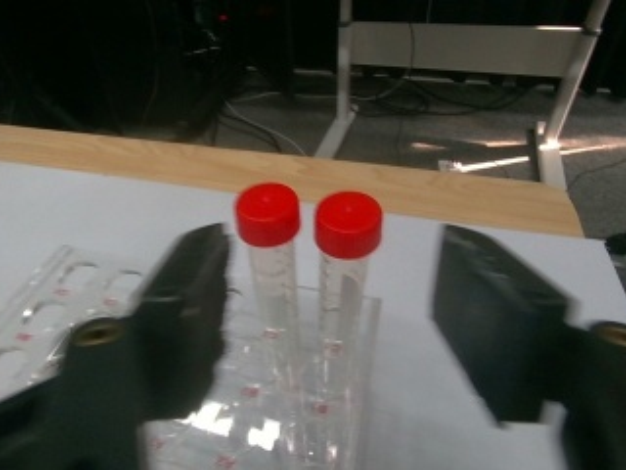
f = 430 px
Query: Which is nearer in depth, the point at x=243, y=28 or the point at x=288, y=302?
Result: The point at x=288, y=302.
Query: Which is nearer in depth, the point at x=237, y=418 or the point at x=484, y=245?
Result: The point at x=484, y=245.
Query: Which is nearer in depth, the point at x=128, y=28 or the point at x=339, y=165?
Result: The point at x=339, y=165.
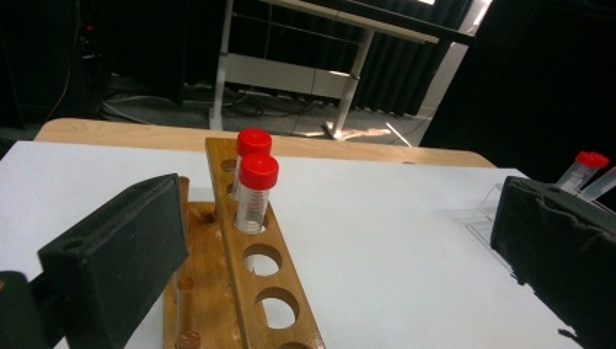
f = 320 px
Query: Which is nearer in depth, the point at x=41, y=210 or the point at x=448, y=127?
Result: The point at x=41, y=210.
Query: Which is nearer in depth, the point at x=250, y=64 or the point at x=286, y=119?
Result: The point at x=250, y=64.
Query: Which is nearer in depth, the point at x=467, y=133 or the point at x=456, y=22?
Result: The point at x=467, y=133.
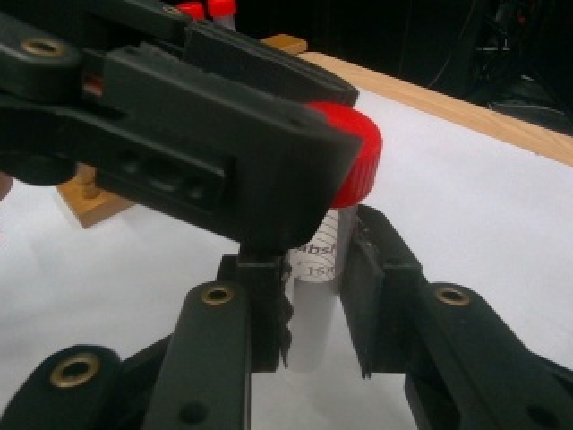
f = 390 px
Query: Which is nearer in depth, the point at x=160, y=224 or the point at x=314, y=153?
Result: The point at x=314, y=153.
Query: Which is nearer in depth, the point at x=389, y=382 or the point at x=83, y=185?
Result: The point at x=389, y=382.
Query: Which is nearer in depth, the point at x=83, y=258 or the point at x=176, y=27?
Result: The point at x=176, y=27.
